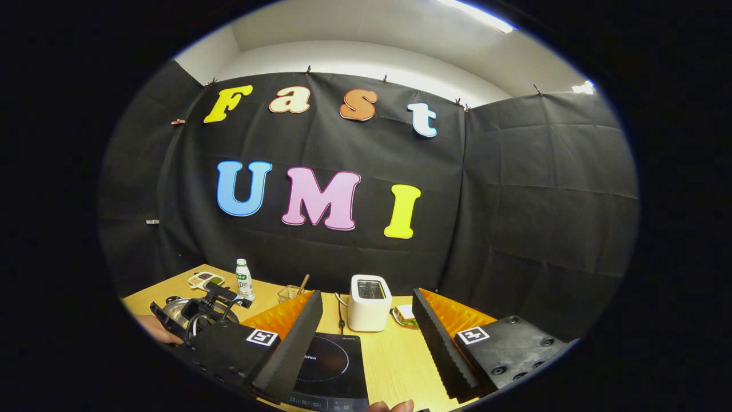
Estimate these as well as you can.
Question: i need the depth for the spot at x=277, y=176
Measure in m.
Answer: 0.877 meters

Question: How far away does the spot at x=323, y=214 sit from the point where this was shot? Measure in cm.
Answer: 92.4 centimeters

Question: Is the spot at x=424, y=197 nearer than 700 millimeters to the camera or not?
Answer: no

